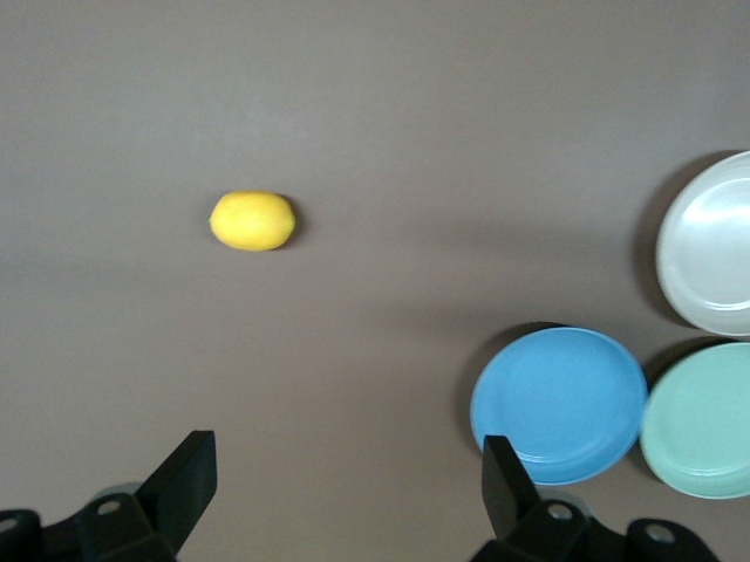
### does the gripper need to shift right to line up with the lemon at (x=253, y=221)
no

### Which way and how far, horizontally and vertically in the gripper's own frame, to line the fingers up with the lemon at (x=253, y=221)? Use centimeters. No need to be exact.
left by 11 cm; up by 10 cm

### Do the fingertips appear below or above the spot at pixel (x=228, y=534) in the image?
above

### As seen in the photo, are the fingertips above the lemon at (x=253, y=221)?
no

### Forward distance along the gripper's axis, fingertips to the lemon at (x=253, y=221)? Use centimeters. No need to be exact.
about 30 cm

